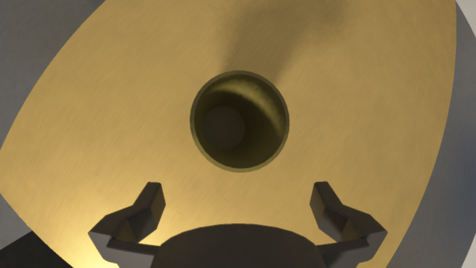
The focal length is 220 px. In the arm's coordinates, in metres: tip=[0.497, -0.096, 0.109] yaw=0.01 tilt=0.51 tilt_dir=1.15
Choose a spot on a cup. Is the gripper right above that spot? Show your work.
Cup: pixel (239, 121)
Where the gripper would land: (215, 173)
Offset right in the image ~ 0.027 m
Offset up in the image ~ 0.057 m
Image right, in the arm's axes = (cos(yaw), sin(yaw)) = (cos(0.01), sin(0.01)) = (1.000, 0.010)
Image up, in the arm's axes = (-sin(yaw), cos(yaw)) = (-0.010, 1.000)
Move = offset right * image right + offset up * image up = 0.027 * (1.000, 0.010) + 0.057 * (-0.010, 1.000) = (0.026, 0.057) m
Goal = tip + move = (0.497, -0.096) + (0.026, 0.057) = (0.523, -0.039) m
Length of the move = sqrt(0.026**2 + 0.057**2) = 0.063 m
Lined up (within 0.02 m)? 0.063 >= 0.02, so no
